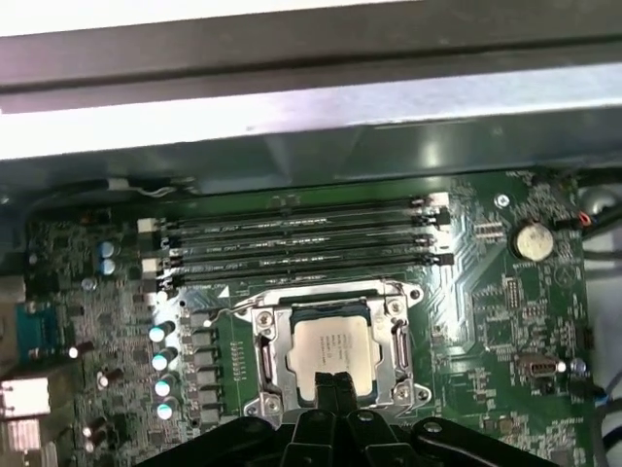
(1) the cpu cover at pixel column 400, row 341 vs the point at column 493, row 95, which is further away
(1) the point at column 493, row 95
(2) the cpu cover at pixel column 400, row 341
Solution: (2) the cpu cover at pixel column 400, row 341
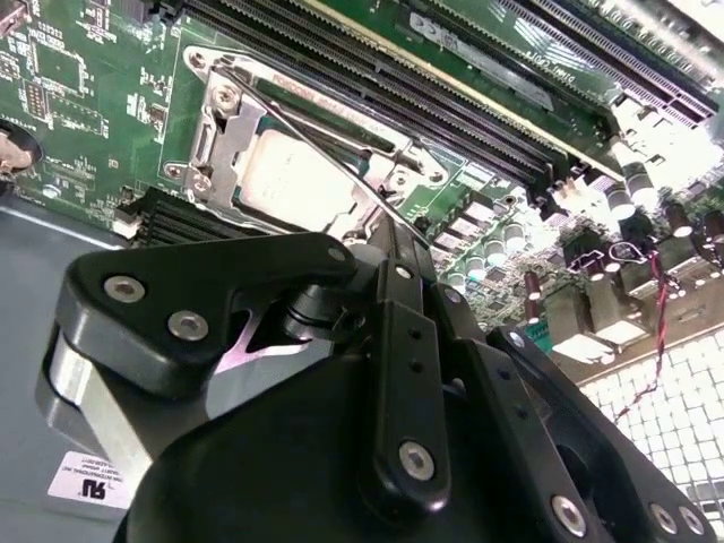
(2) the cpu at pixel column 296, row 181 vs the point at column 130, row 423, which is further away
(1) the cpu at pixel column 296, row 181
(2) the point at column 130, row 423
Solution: (1) the cpu at pixel column 296, row 181
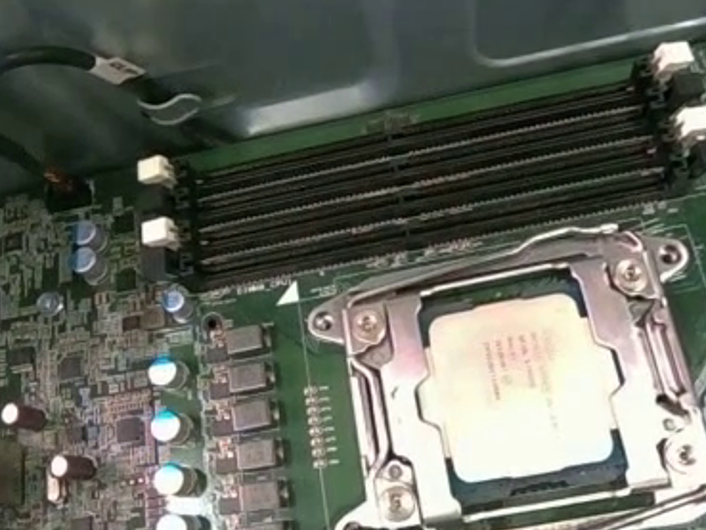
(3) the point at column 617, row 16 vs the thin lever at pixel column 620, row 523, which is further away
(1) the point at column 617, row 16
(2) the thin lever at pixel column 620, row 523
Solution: (1) the point at column 617, row 16
